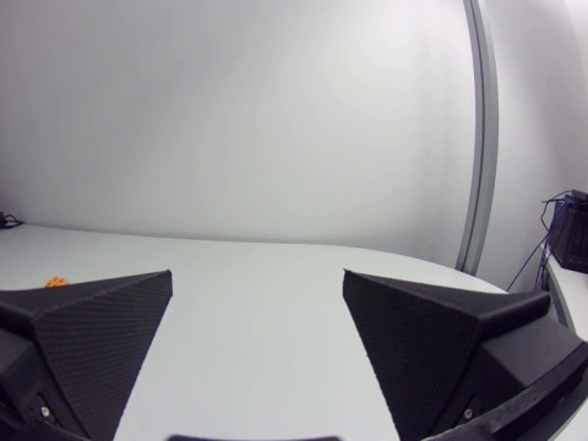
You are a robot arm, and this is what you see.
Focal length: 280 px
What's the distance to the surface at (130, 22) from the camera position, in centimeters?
58.3 cm.
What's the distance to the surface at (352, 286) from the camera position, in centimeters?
10.7 cm.
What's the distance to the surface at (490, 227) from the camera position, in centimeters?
88.2 cm.
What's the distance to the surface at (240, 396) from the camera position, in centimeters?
27.7 cm.
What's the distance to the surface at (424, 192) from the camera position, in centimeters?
83.1 cm.
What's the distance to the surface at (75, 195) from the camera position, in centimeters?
72.3 cm.
